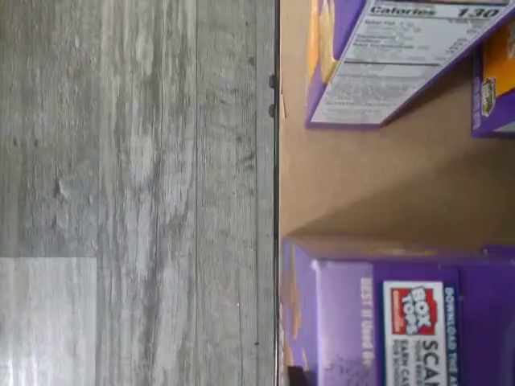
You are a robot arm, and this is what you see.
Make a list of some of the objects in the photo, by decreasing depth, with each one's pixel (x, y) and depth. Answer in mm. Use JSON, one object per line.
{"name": "purple cardboard box", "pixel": [493, 112], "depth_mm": 279}
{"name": "purple cardboard box", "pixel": [368, 59], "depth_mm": 181}

